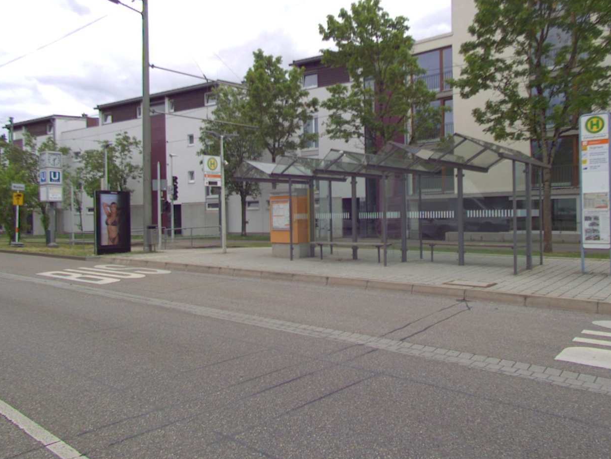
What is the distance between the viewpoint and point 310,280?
1073cm

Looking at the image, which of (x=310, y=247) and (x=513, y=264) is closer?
(x=513, y=264)

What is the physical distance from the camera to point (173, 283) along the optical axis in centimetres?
1157

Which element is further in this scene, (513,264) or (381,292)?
(513,264)

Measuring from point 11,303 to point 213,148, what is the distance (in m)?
22.4

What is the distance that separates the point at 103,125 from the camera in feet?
139

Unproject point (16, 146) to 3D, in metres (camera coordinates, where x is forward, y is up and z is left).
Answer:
(49.71, 8.24, 29.49)

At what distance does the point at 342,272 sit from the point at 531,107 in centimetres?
1313

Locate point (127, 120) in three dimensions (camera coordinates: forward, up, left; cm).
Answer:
(4062, 882, 1483)

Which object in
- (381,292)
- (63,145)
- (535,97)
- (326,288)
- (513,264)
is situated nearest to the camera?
(381,292)

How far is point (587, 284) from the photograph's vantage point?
8599 millimetres

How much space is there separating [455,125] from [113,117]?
94.7ft

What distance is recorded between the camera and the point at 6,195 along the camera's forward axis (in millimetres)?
25277

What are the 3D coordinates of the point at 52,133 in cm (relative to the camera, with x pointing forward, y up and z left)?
(4577, 877, 2375)

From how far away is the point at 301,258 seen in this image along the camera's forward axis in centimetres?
1426

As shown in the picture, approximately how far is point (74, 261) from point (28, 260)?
2.61 metres

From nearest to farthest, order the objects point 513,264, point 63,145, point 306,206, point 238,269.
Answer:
point 513,264, point 238,269, point 306,206, point 63,145

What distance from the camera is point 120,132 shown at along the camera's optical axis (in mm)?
41054

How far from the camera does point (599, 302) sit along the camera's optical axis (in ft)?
23.6

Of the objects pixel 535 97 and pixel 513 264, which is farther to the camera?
pixel 535 97

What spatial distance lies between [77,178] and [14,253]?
53.3 feet

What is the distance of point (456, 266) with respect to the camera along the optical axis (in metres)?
11.5

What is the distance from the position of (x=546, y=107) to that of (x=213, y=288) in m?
12.8
